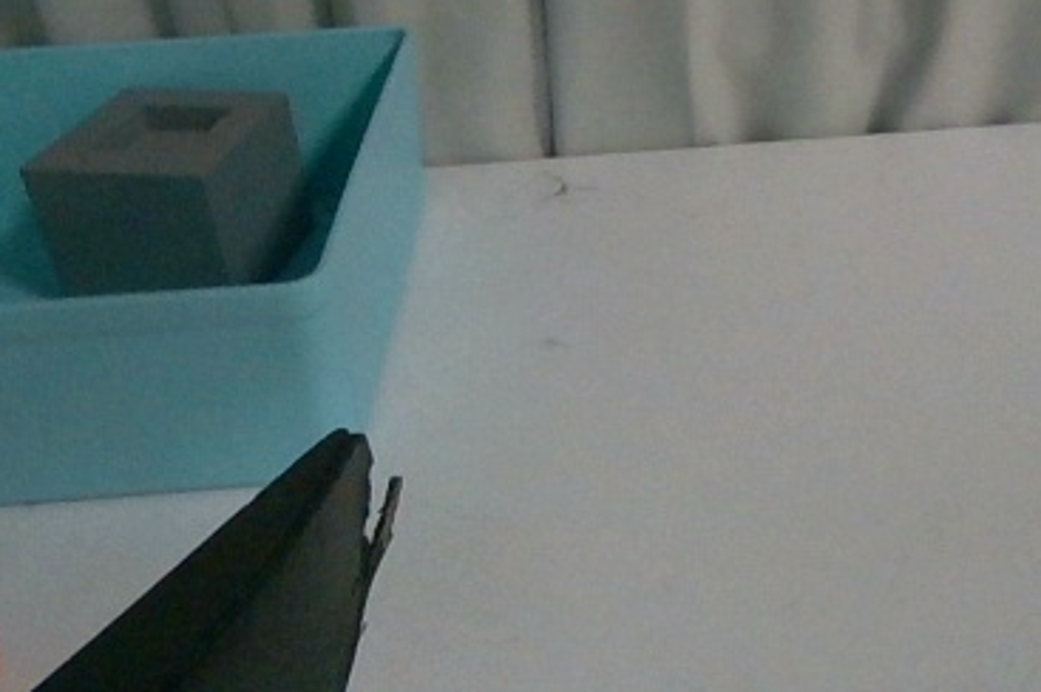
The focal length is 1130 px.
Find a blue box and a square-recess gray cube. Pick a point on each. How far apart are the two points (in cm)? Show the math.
Blue box: pixel (86, 421), depth ≈ 42.8 cm
Square-recess gray cube: pixel (174, 188), depth ≈ 50.6 cm
Difference in the image plane ≈ 8.9 cm
Depth difference = 50.6 - 42.8 = 7.8 cm
Straight-line distance = √(difference in the image plane² + depth difference²) = √(8.9² + 7.8²) = 11.8 cm
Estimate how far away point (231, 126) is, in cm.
54.6
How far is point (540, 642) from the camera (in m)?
0.398
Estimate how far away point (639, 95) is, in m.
0.678
